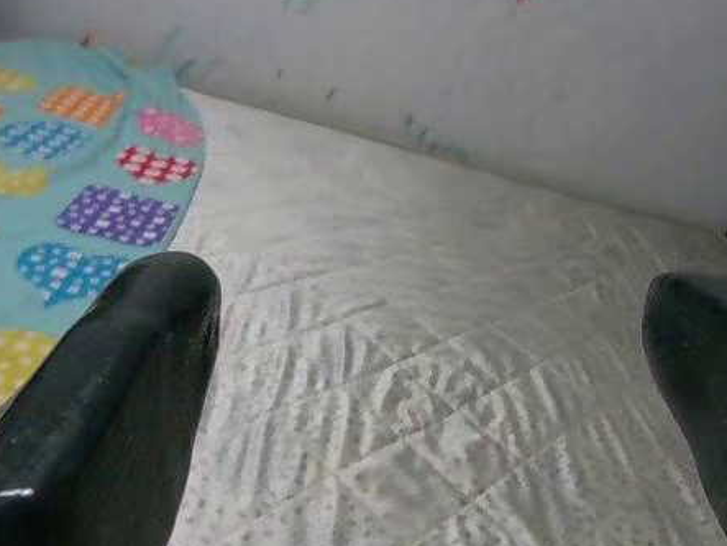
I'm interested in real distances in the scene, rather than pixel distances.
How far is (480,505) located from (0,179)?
0.726m

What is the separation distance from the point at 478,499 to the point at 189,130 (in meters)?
0.837

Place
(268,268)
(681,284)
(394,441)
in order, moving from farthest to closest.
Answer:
(268,268) → (394,441) → (681,284)

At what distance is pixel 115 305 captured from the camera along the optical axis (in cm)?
8.1

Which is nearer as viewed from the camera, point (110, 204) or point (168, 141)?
point (110, 204)

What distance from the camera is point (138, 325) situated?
7.7 cm

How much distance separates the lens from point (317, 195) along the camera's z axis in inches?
44.61

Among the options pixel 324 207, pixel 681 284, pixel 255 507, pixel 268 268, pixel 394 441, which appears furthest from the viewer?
pixel 324 207

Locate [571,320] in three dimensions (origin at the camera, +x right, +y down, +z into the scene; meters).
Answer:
(0.321, 0.073, 1.016)

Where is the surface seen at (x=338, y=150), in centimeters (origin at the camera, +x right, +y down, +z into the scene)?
(-4.7, -24.7, 134.0)

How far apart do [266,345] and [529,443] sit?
314mm

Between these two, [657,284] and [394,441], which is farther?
[394,441]

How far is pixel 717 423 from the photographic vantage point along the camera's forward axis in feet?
0.267

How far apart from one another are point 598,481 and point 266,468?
362 millimetres

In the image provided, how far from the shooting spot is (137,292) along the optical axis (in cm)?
8.4

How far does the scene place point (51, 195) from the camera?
89.6 cm

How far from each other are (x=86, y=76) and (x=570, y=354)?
0.979 metres

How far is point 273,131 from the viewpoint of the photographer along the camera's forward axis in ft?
4.334

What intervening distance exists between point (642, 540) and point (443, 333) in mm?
336

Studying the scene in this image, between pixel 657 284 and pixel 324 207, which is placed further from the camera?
pixel 324 207

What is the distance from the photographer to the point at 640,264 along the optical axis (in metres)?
1.277

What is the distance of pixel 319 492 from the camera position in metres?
0.609

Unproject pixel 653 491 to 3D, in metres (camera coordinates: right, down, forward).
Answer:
(0.323, 0.243, 0.735)
